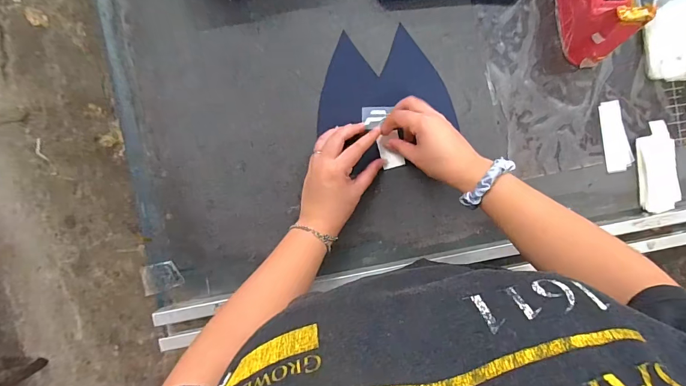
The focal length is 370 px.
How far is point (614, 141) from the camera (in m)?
0.53
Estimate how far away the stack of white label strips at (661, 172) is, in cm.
54.0
